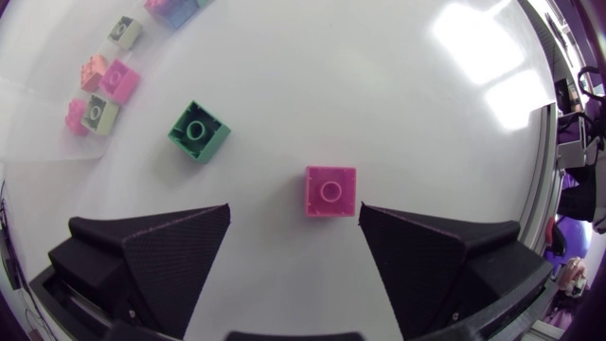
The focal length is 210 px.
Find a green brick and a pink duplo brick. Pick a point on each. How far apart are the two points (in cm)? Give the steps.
Green brick: pixel (199, 134), depth ≈ 14.0 cm
Pink duplo brick: pixel (329, 180), depth ≈ 12.4 cm
Offset across the image ≈ 9.2 cm
Depth offset = 14.0 - 12.4 = 1.6 cm
Distance = sqrt(offset across the image^2 + depth offset^2) = sqrt(9.2^2 + 1.6^2) = 9.3 cm
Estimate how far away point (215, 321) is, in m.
0.14
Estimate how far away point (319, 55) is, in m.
0.16
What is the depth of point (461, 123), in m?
0.16
